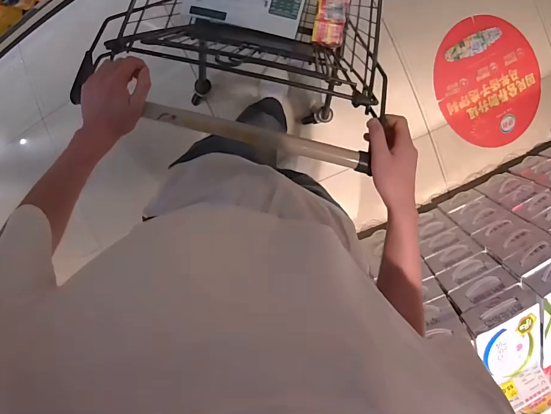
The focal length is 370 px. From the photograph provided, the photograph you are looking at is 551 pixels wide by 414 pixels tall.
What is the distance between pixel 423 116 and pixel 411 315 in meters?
1.11

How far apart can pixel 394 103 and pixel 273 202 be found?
3.614ft

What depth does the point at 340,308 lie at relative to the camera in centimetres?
27.9

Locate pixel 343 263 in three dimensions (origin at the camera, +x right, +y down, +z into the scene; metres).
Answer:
(0.067, 0.057, 0.367)

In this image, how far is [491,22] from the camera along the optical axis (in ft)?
4.06

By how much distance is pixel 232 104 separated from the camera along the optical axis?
1.36 metres

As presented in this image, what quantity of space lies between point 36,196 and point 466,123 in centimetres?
149.6

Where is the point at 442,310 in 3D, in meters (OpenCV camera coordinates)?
(0.424, 0.275, 0.867)

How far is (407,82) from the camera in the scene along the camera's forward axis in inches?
53.63

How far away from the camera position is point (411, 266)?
49.8 centimetres

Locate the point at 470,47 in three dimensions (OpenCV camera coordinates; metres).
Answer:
(0.813, -0.626, 1.277)

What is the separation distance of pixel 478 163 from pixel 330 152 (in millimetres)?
1183

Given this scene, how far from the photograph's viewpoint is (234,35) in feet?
2.39

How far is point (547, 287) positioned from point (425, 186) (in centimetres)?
87.3

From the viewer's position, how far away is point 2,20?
1100mm

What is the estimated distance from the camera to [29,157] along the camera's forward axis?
1468mm

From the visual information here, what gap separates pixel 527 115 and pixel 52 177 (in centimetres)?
171.8

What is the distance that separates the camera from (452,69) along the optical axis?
4.301ft
